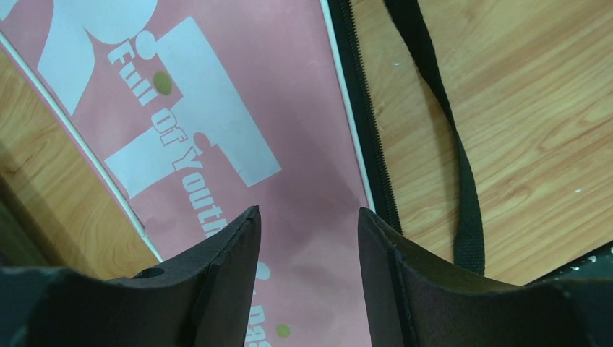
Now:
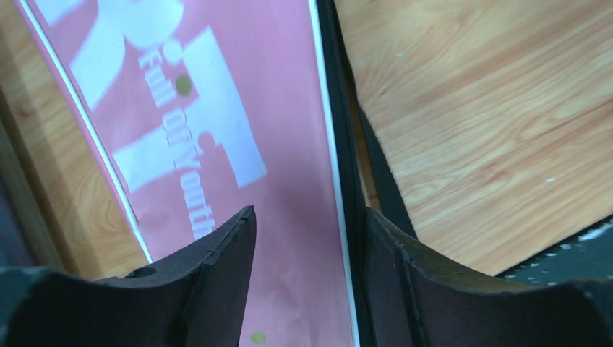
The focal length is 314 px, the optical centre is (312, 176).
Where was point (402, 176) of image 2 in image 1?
[408, 200]
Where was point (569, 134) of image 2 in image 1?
[603, 137]
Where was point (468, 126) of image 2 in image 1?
[482, 139]
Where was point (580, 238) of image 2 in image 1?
[611, 250]
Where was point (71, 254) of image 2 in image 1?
hidden
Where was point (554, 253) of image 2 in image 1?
[580, 266]
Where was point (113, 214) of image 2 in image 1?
[120, 259]
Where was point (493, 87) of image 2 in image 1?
[511, 91]
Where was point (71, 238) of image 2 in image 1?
hidden
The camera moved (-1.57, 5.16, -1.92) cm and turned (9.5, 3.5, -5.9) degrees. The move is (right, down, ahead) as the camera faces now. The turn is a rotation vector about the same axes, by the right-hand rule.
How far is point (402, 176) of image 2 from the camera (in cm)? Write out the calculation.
Same point in image 1: (408, 200)
Lens distortion: small
Without the rotation = (408, 200) rotated by (-9.5, -3.5, 5.9) degrees = (384, 262)
Shift in y = 262 - 176 = 86 px
Pixels from centre = 262 - 176 = 86 px
Depth = (focal length * move down - pixels from centre * move ahead) / shift = (314 * 5.16 - 86 * (-1.92)) / 86 = (1620.24 - (-165.12)) / 86 = 1785.36 / 86 = 20.8 cm
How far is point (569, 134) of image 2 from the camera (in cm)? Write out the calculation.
Same point in image 1: (603, 137)
Lens distortion: small
Without the rotation = (603, 137) rotated by (-9.5, -3.5, 5.9) degrees = (569, 217)
Shift in y = 217 - 134 = 83 px
Pixels from centre = 217 - 176 = 41 px
Depth = (focal length * move down - pixels from centre * move ahead) / shift = (314 * 5.16 - 41 * (-1.92)) / 83 = (1620.24 - (-78.72)) / 83 = 1698.96 / 83 = 20.5 cm
